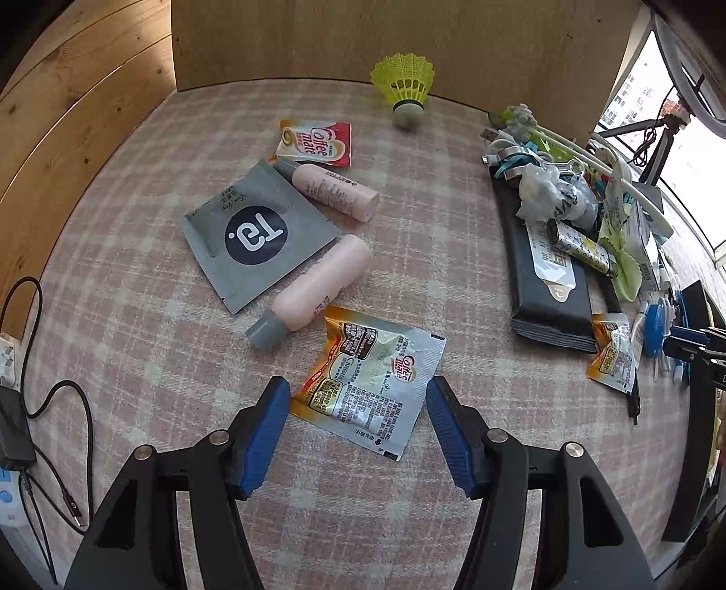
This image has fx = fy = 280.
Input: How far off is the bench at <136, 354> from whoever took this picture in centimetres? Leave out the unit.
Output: 12.2
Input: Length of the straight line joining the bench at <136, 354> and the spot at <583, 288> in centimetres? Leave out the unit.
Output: 29.1
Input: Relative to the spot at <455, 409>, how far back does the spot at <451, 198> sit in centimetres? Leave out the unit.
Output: 8.7
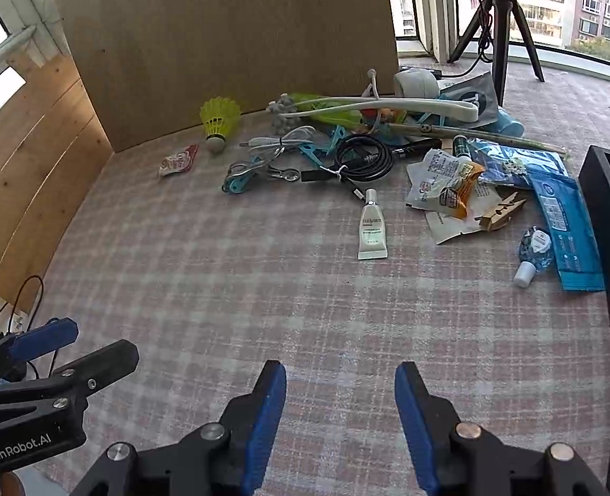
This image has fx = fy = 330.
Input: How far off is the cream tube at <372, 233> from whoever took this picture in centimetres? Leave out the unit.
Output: 27.4
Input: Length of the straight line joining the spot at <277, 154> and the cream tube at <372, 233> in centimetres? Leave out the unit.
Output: 12.9
